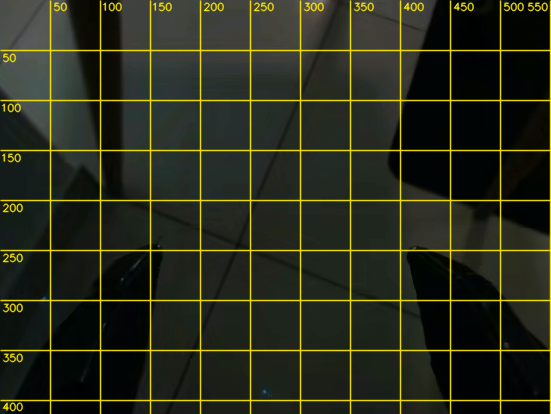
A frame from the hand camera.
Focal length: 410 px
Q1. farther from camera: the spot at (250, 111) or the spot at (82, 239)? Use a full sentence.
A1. Seen from the camera, of the spot at (250, 111) and the spot at (82, 239) the further one is the spot at (250, 111).

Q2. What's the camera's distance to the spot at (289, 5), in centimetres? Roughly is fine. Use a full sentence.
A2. The spot at (289, 5) is at a depth of 95 cm.

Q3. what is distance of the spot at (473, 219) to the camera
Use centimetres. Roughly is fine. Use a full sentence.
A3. As far as I can tell, the spot at (473, 219) is 81 cm from the camera.

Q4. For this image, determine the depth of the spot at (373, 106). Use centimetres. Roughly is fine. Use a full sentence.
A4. The image puts the spot at (373, 106) at a depth of 88 cm.

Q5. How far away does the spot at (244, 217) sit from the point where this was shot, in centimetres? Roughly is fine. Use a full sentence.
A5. The spot at (244, 217) lies at roughly 78 cm from the camera.

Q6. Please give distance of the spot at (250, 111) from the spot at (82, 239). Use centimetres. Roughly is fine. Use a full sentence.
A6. The estimated distance from the spot at (82, 239) to the spot at (250, 111) is 42 cm.

